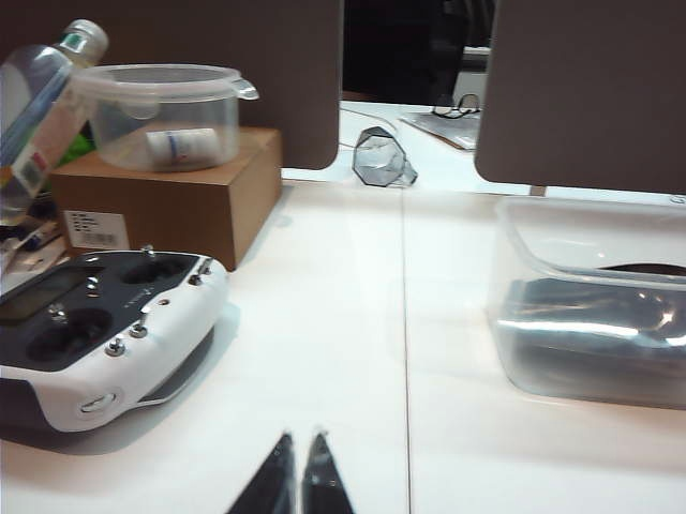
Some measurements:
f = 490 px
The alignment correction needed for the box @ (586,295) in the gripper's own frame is 6.0 inches right and 3.5 inches down.
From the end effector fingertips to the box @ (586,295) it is 10.3 inches.
